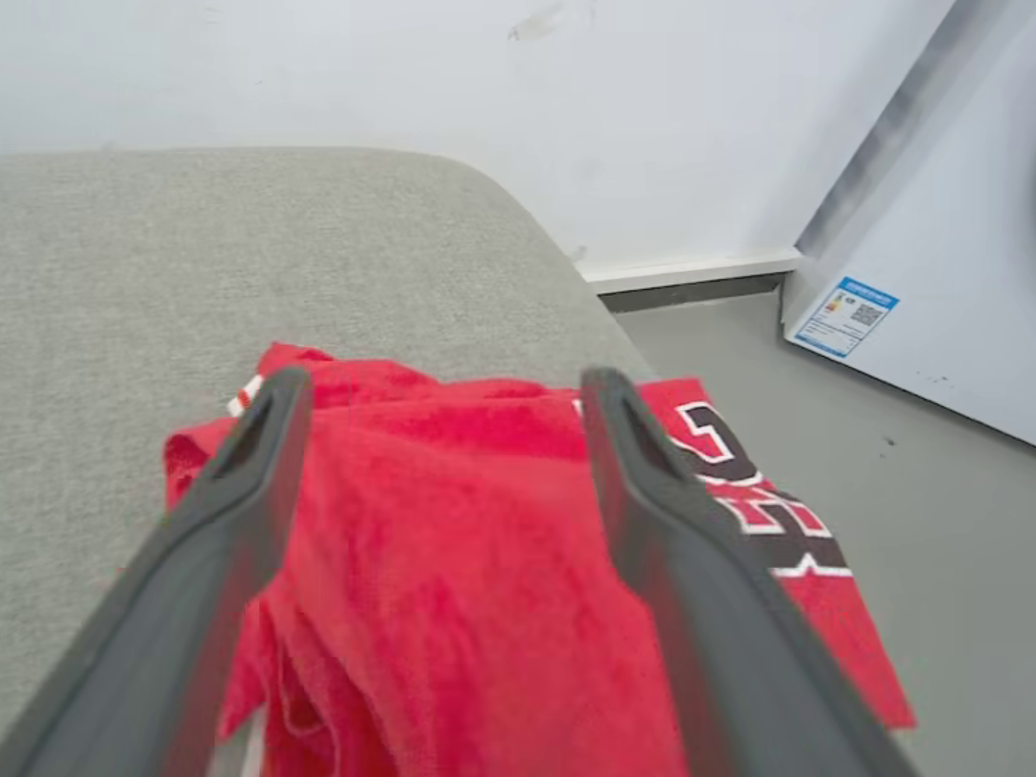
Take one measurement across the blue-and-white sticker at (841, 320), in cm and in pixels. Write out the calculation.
Real size ≈ 11.3 cm
Opposite edges: (813, 350), (872, 288)
Size in pixels = √((872 - 813)² + (350 - 288)²) = 86 px
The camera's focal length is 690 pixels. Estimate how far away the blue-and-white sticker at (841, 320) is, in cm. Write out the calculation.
Distance from the camera = focal length × real size / size in pixels = 690 × 11.3 / 86 = 90.7 cm
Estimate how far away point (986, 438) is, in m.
0.981
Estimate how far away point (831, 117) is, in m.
0.788
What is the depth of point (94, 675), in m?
0.061
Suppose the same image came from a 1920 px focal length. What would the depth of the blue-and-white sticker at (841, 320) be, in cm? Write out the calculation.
Distance from the camera = focal length × real size / size in pixels = 1920 × 11.3 / 86 = 252.3 cm
